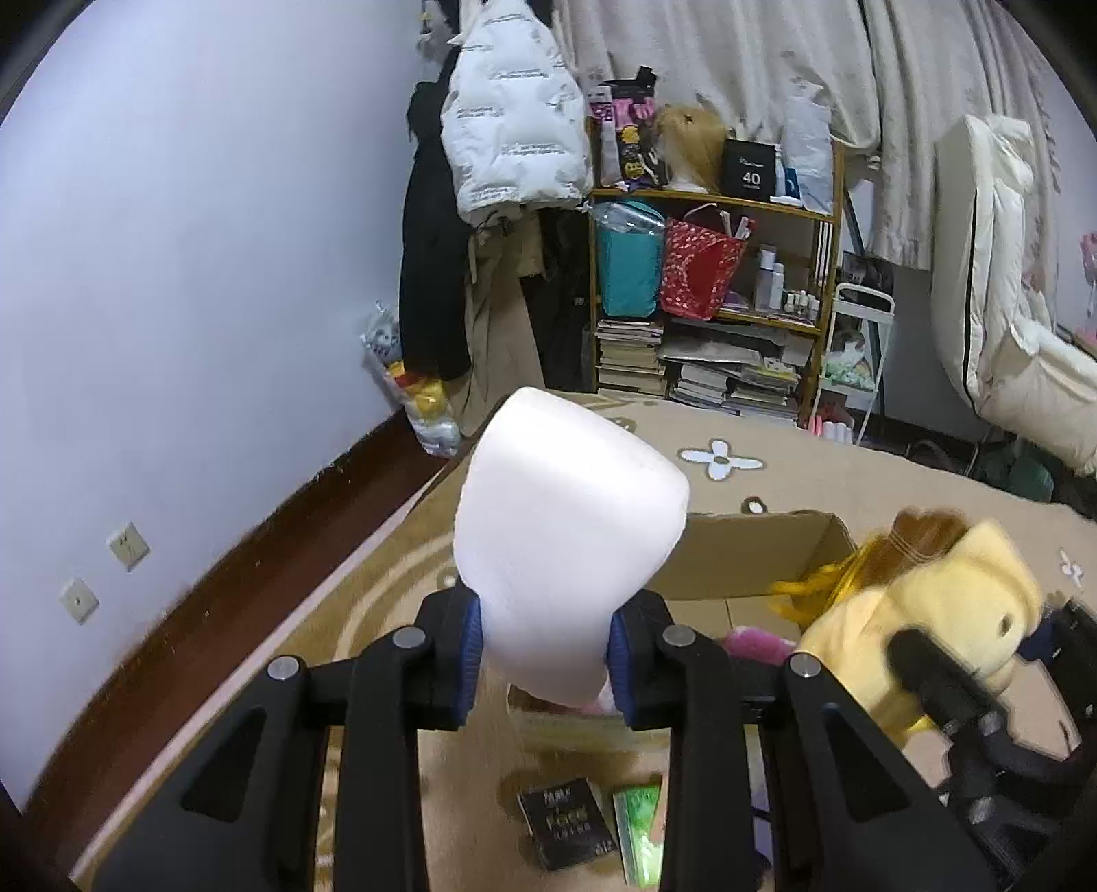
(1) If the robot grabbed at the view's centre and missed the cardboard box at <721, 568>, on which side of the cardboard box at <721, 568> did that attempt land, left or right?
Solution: Left.
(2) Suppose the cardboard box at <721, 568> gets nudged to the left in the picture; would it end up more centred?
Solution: Yes.
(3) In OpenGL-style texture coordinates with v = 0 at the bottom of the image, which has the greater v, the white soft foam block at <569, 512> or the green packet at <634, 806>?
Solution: The white soft foam block.
